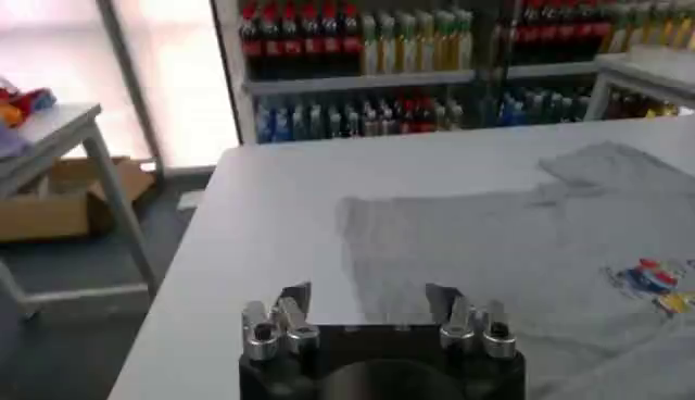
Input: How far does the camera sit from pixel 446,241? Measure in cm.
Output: 43.2cm.
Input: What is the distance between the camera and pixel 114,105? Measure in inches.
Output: 74.2in.
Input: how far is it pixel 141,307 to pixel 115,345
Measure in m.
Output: 0.151m.
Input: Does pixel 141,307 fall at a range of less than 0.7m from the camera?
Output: No.
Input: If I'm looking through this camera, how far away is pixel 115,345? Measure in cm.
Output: 117.5cm.
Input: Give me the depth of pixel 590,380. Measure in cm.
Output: 27.7cm.
